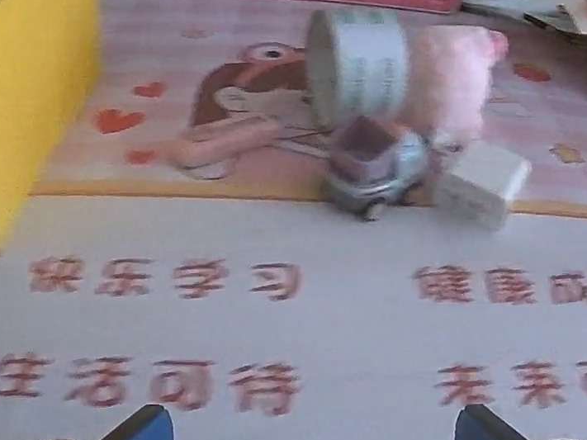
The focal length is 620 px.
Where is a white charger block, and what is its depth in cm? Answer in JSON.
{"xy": [485, 179], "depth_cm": 33.6}
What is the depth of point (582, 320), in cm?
30.0
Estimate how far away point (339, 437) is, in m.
0.243
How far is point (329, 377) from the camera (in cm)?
26.4
